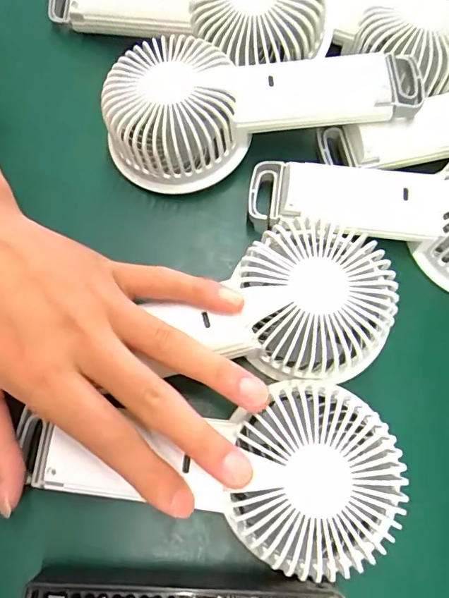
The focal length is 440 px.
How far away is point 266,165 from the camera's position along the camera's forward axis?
0.866ft

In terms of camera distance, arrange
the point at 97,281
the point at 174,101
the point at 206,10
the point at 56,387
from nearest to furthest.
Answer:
1. the point at 56,387
2. the point at 97,281
3. the point at 174,101
4. the point at 206,10

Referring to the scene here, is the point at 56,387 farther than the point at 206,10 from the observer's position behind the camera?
No

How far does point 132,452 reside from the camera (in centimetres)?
18.1

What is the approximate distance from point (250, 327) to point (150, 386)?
0.059 m

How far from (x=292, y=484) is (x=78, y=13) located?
30.6cm

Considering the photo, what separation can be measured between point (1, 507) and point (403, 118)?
291 millimetres

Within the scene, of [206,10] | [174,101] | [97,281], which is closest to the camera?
[97,281]

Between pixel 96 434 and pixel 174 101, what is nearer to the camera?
pixel 96 434

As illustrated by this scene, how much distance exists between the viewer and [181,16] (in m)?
0.269

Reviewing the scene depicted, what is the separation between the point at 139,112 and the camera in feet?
0.782

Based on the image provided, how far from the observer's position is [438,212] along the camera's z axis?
240 mm

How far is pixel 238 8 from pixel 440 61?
12.7 cm

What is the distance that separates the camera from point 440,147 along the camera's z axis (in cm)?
26.5

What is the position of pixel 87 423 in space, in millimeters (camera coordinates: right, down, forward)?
(-56, 51, 180)

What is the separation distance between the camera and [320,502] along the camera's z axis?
7.27 inches

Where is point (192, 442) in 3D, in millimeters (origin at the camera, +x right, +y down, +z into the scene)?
(-13, 59, 182)

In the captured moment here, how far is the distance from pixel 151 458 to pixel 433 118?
254mm

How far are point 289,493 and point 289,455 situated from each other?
0.049 feet

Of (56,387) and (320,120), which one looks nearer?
(56,387)

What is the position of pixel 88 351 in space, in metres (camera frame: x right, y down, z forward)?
(-0.058, 0.023, 0.190)

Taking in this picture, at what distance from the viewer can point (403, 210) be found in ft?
0.801

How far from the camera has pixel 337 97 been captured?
0.808 feet
